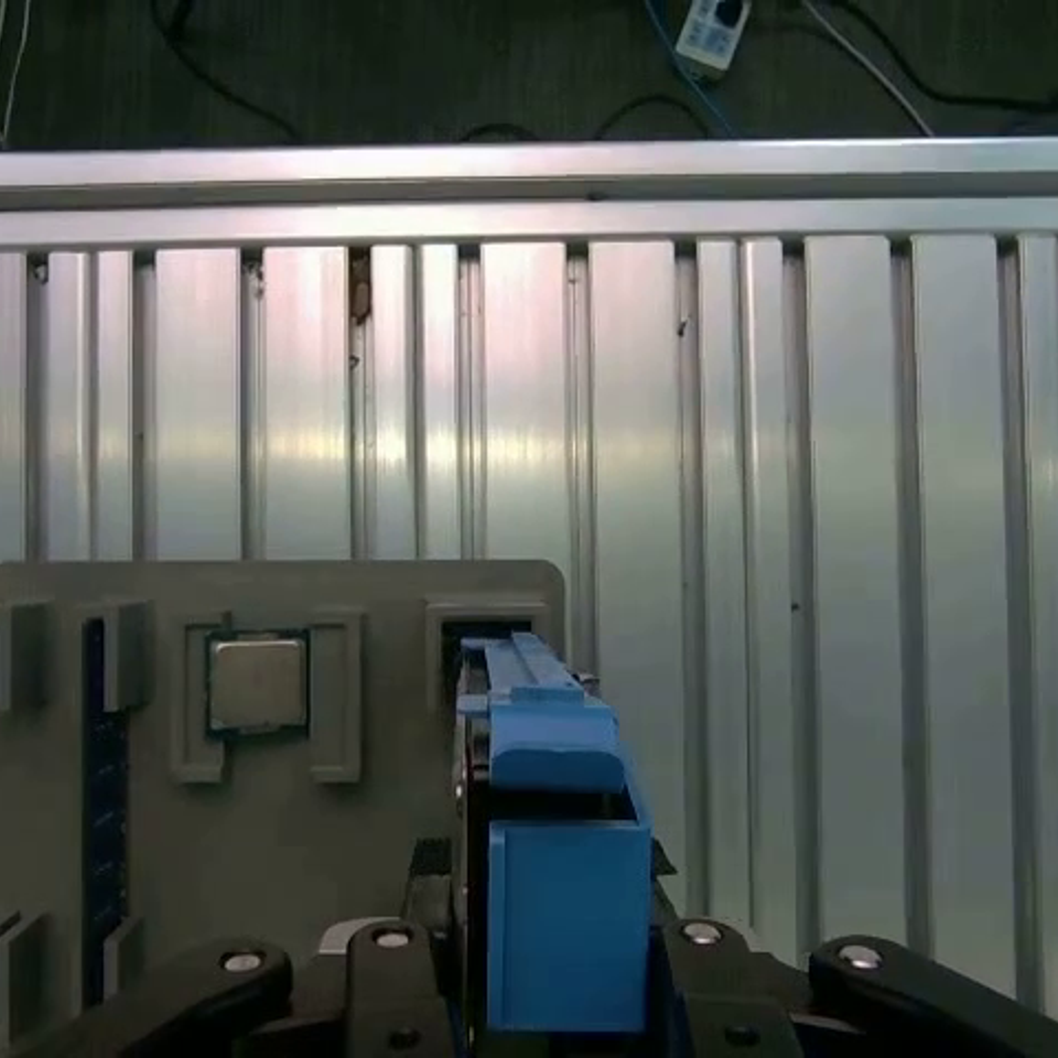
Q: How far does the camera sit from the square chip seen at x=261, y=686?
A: 11.8 in
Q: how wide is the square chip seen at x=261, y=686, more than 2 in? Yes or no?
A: no
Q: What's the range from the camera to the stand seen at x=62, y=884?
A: 12.0 in
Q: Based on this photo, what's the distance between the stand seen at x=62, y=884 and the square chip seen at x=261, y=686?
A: 4.0 in
